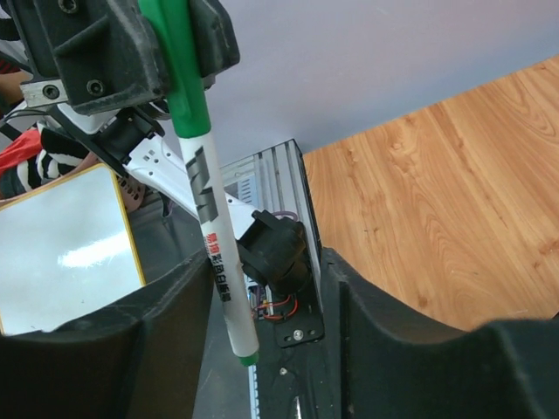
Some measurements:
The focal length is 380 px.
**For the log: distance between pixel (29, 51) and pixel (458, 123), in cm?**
62.5

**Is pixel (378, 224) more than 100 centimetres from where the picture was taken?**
no

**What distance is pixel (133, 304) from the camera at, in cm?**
8.9

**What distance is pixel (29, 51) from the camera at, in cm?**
14.6

